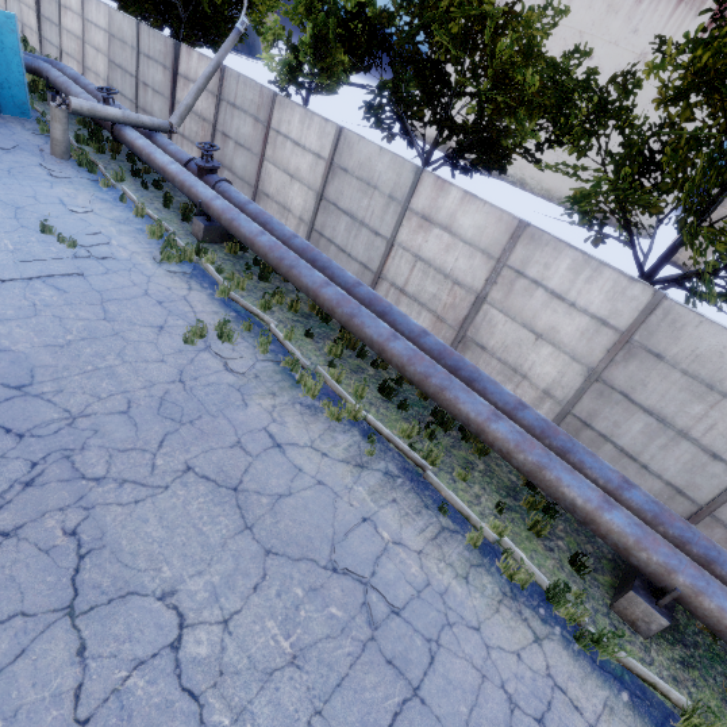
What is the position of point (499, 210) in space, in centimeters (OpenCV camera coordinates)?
(289, -327, 947)

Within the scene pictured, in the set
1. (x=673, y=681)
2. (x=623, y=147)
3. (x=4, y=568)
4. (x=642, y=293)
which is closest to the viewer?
(x=4, y=568)

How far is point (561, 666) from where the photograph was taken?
17.6ft

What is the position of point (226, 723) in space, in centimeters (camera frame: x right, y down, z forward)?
(-123, 322, 372)

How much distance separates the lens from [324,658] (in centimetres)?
444

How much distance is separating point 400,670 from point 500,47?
14.5 metres

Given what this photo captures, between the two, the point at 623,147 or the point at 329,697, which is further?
the point at 623,147

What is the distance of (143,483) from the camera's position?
210 inches

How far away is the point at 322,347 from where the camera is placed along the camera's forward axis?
956 cm

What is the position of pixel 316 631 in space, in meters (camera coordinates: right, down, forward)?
(-0.52, 2.96, 4.64)

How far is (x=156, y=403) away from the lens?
21.3ft

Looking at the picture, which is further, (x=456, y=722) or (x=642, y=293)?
(x=642, y=293)

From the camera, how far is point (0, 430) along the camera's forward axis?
522 centimetres

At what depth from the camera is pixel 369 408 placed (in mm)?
8344

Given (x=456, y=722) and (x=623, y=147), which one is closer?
(x=456, y=722)

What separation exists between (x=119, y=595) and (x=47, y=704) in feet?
3.16

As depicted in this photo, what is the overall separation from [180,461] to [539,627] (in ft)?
17.5

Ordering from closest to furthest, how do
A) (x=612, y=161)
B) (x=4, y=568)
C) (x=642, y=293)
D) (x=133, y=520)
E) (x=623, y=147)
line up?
1. (x=4, y=568)
2. (x=133, y=520)
3. (x=642, y=293)
4. (x=623, y=147)
5. (x=612, y=161)

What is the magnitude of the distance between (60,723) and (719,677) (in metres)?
8.17

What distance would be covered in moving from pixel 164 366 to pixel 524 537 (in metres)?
6.61

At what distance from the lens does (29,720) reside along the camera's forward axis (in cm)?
329

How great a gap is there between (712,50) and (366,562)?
1015 centimetres

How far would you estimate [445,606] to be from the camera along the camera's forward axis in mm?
5464
